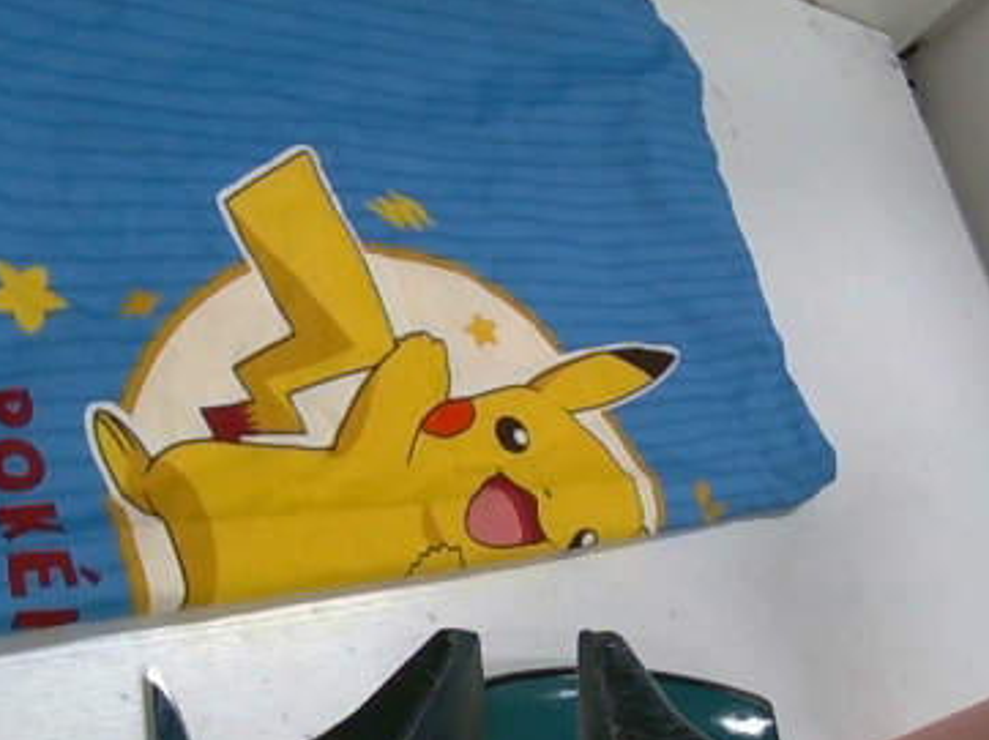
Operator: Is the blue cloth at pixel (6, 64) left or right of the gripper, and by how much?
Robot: Left by 20.1cm
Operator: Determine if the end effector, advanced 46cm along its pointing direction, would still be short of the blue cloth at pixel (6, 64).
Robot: Nope
